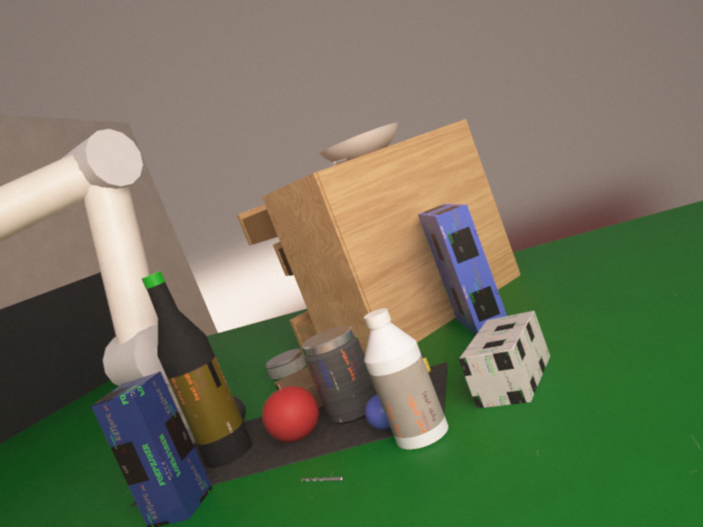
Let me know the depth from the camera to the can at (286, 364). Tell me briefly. Around 118.9 cm.
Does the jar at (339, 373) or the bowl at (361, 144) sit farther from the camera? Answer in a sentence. The bowl is deeper.
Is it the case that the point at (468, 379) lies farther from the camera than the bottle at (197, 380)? nope
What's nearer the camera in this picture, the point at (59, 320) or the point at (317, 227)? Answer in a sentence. It looks like the point at (317, 227) is nearer.
